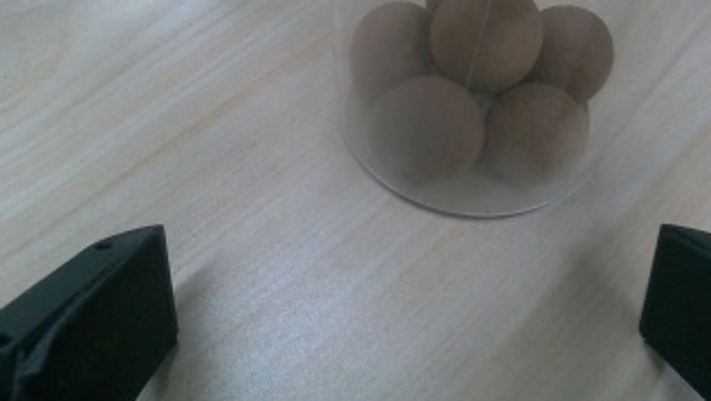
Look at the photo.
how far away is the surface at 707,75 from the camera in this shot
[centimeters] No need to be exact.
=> About 13 centimeters.
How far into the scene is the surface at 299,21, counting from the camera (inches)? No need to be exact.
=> Roughly 6 inches from the viewpoint.
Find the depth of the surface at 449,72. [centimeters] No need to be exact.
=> Its depth is about 8 centimeters.
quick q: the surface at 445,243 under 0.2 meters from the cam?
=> Yes
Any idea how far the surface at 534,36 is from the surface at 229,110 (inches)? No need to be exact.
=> ~3 inches
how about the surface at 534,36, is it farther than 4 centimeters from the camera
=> Yes
